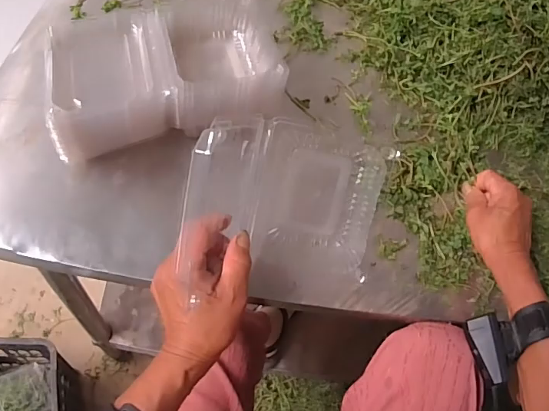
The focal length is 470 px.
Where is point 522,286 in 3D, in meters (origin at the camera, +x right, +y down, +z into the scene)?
(0.231, 0.074, 0.393)

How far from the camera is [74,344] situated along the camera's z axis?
44.50 inches

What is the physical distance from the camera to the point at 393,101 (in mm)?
587

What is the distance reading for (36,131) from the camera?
1.555 feet

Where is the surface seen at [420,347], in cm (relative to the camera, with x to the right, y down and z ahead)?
(13.7, 13.4, 41.7)

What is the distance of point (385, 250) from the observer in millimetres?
469

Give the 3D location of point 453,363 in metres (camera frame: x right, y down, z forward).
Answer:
(0.166, 0.146, 0.399)

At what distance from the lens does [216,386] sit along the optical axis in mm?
523

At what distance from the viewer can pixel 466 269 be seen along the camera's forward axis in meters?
0.468

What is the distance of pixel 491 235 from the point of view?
0.432 metres

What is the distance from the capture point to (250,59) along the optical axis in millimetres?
493

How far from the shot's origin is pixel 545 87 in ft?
1.811
